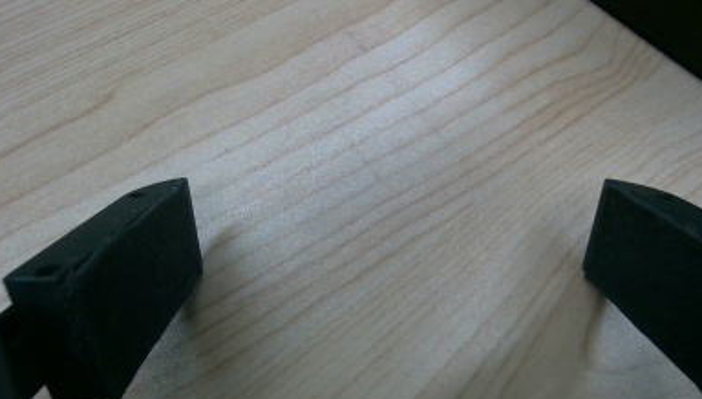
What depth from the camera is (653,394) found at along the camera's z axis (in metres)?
0.083

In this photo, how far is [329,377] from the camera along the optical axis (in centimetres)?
8.4

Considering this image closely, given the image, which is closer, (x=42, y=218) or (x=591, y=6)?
(x=42, y=218)

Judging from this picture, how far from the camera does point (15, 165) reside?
0.104 metres

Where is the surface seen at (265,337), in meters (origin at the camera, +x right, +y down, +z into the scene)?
(-0.019, 0.031, 0.088)

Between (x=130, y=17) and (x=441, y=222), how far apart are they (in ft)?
0.371

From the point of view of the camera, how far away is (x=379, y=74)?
0.381ft

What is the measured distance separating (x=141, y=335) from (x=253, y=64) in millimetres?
81

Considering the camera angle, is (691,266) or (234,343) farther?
(234,343)

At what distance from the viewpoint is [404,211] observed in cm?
9.9

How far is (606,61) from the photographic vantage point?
12.0 centimetres

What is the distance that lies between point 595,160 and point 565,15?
0.053 m

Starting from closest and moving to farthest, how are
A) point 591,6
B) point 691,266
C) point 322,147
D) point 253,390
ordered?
point 691,266
point 253,390
point 322,147
point 591,6

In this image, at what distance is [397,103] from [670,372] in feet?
0.301

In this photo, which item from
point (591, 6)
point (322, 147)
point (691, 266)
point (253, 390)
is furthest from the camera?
point (591, 6)

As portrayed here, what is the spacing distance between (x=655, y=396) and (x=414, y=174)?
73 millimetres

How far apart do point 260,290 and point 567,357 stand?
71 millimetres

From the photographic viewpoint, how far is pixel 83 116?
11.0 centimetres

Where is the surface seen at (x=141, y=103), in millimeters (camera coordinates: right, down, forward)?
(-58, -27, 112)

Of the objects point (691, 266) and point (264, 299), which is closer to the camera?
point (691, 266)

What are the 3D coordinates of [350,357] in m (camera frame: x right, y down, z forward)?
(0.000, 0.035, 0.086)

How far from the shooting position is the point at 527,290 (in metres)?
0.092

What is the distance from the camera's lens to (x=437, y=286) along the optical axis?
0.303 ft
